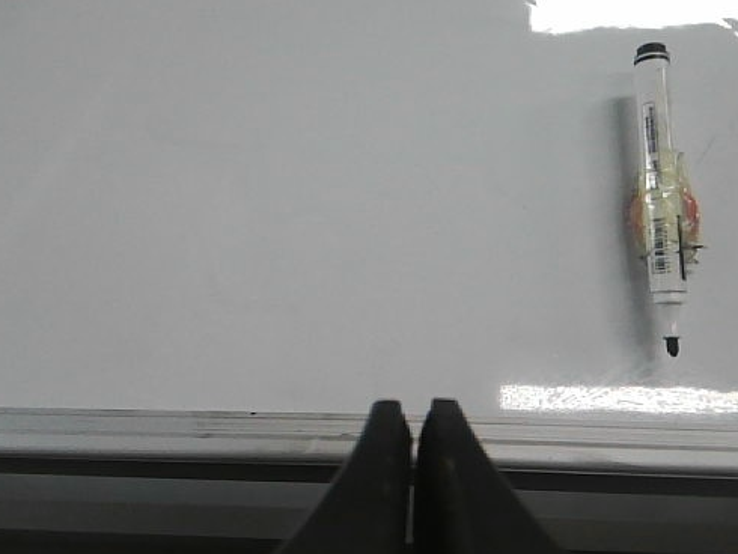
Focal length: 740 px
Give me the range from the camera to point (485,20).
36.5 centimetres

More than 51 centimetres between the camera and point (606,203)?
No

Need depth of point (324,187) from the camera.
35.1 centimetres

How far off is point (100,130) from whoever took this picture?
36.9 centimetres

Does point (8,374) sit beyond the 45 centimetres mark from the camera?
No

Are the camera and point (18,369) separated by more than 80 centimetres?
No

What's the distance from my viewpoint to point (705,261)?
32.5 centimetres

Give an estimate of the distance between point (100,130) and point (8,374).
12.0 centimetres

